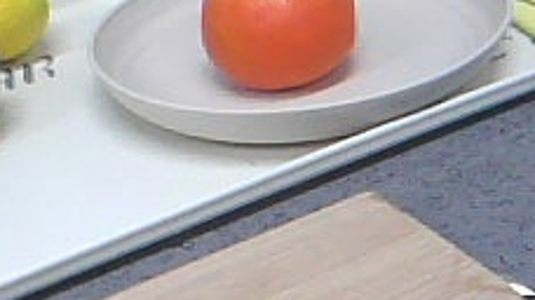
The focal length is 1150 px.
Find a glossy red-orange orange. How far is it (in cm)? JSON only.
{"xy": [280, 10], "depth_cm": 48.7}
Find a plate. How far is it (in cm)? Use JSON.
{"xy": [430, 15], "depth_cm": 59.5}
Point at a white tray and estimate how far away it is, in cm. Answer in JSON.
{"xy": [71, 181], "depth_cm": 47.8}
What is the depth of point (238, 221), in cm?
44.0
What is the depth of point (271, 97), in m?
0.524
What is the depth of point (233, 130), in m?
0.478
